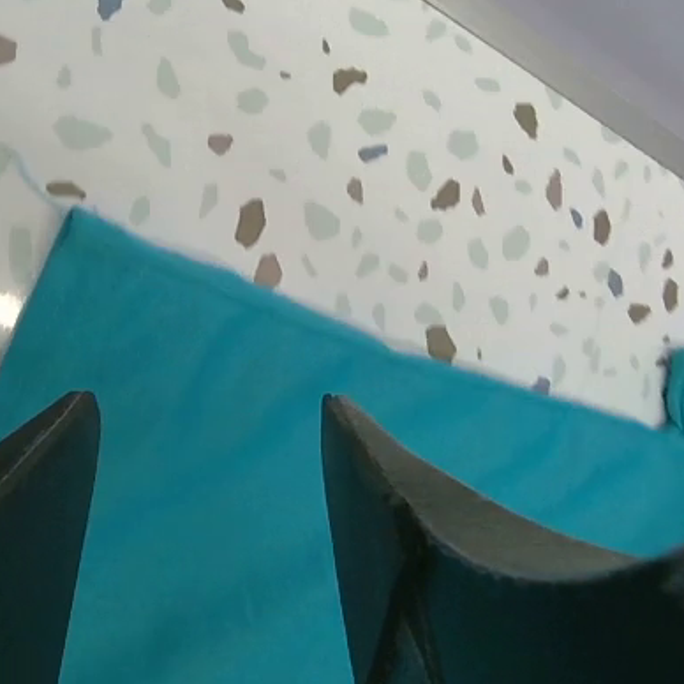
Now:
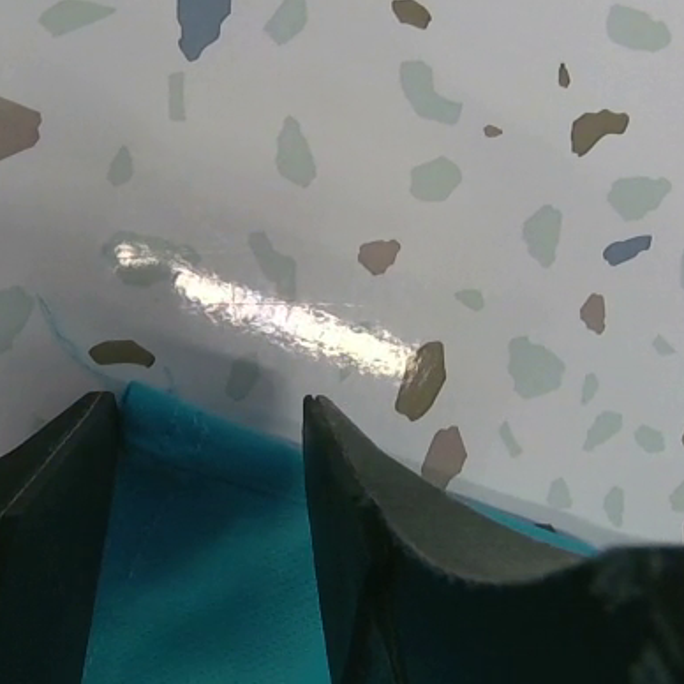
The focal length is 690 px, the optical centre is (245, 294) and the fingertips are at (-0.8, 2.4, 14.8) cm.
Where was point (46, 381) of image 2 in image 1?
[20, 205]
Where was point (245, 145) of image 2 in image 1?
[138, 71]
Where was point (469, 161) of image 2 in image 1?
[272, 92]
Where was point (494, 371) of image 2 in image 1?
[296, 221]
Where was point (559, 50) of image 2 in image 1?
[322, 31]
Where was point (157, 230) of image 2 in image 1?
[86, 117]
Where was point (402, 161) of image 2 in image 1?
[232, 88]
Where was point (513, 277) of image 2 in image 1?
[303, 164]
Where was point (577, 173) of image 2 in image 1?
[338, 104]
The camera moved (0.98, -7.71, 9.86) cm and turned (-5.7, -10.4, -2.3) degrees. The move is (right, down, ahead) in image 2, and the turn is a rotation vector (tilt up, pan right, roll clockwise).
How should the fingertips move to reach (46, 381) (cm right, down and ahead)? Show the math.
Match in image 1: (20, 205)
Lens distortion: small
With the camera's turn undone = (20, 205) rotated by (5.7, 10.4, 2.3) degrees = (154, 133)
Disparity in y = 133 − 381 = -248 px
Pixels from centre = 133 − 294 = -161 px
Depth = (focal length × move down − pixels from centre × move ahead) / disparity = (690 × (-7.71) − (-161) × 9.86) / (-248) = (-5319.9 − (-1587.46)) / (-248) = -3732.44 / (-248) = 15.1 cm
Right of the camera = (x − centre x) × depth / focal length = (46 − 245) × 15.1 / 690 = -4.4 cm
Down from the camera = (y − centre y) × depth / focal length = (381 − 294) × 15.1 / 690 = 1.9 cm
Offset = (right, down, depth) − fingertips = (-4.4, 1.9, 15.1) − (-0.8, 2.4, 14.8) = (-3.6, -0.5, 0.3) cm
Between the fingers? maybe
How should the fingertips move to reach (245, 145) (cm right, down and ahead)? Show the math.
Match in image 1: (138, 71)
Lens distortion: small
With the camera's turn undone = (138, 71) rotated by (5.7, 10.4, 2.3) degrees = (273, -7)
Disparity in y = -7 − 145 = -152 px
Pixels from centre = -7 − 294 = -301 px
Depth = (focal length × move down − pixels from centre × move ahead) / disparity = (690 × (-7.71) − (-301) × 9.86) / (-152) = (-5319.9 − (-2967.86)) / (-152) = -2352.04 / (-152) = 15.5 cm
Right of the camera = (x − centre x) × depth / focal length = (245 − 245) × 15.5 / 690 = 0.0 cm
Down from the camera = (y − centre y) × depth / focal length = (145 − 294) × 15.5 / 690 = -3.3 cm
Offset = (right, down, depth) − fingertips = (0.0, -3.3, 15.5) − (-0.8, 2.4, 14.8) = (0.8, -5.7, 0.7) cm
Between the fingers? no
